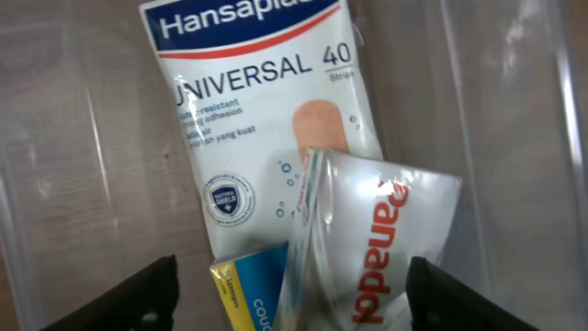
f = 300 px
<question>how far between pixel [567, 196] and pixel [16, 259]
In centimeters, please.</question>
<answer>Somewhere around 31.3 cm.</answer>
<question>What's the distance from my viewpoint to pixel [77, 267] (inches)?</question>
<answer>It's about 6.7 in away.</answer>
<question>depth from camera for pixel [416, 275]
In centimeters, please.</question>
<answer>That's 8.8 cm.</answer>
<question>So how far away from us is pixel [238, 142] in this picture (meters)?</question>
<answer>It's 0.116 m away.</answer>
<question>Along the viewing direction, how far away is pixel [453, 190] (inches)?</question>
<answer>Pixel [453, 190] sits about 4.0 in away.</answer>
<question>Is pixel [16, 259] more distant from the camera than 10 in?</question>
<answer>nope</answer>
